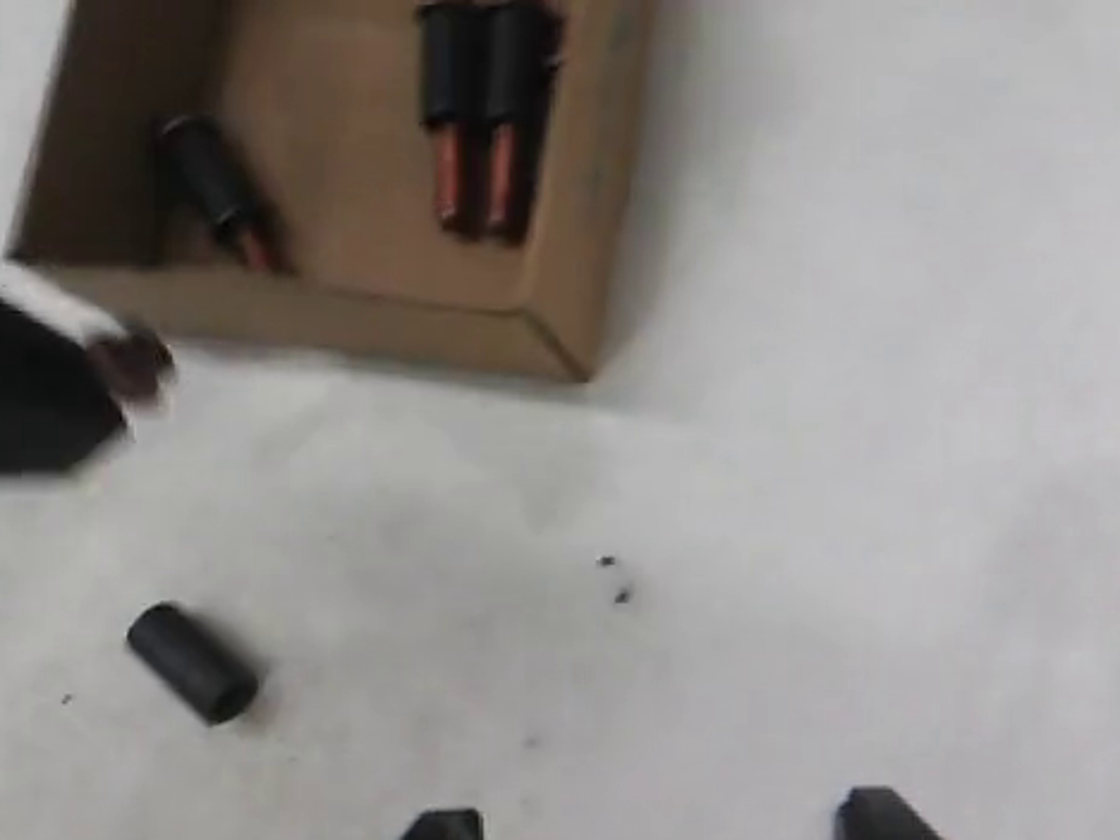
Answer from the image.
Longest visible extent of the short black cylindrical sleeve seen at x=195, y=661? Tell me briefly.
=> 4.0 cm.
What's the distance from my viewpoint to the open brown cardboard box seen at x=350, y=312? Tell me briefly.
=> Somewhere near 29.3 cm.
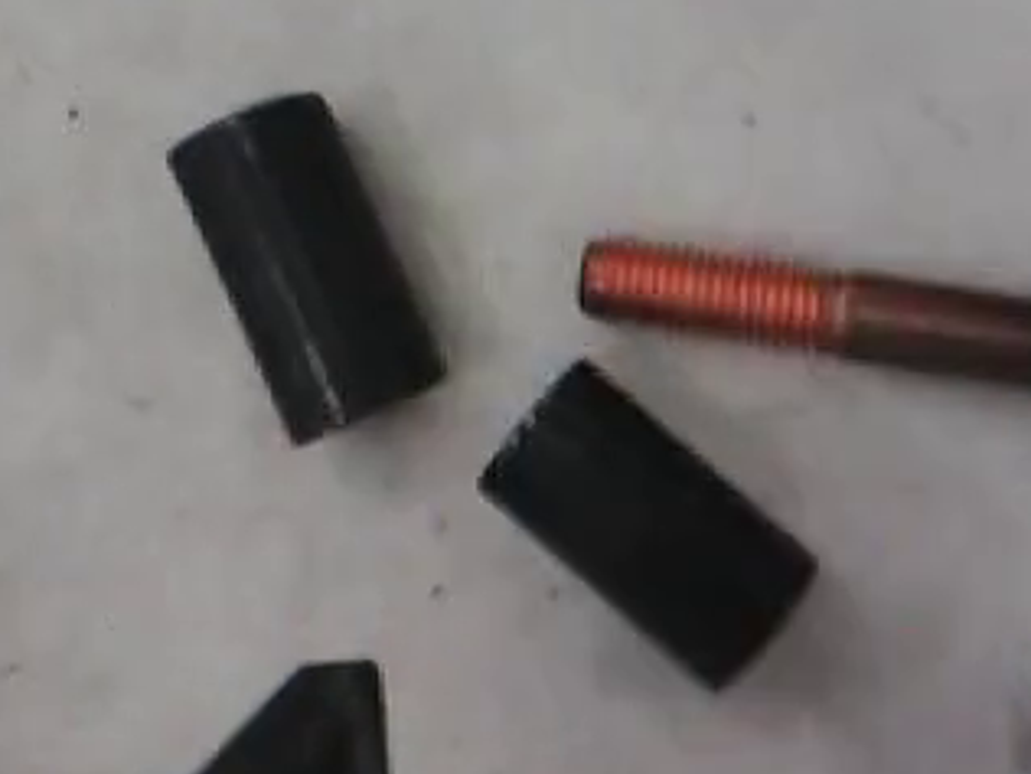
Longest visible extent of the black sleeve seen at x=305, y=262? Tell me briefly.
=> 3.1 cm.
What's the distance from my viewpoint to the copper bolt seen at x=934, y=324? Tell me briefly.
=> Somewhere near 15.9 cm.
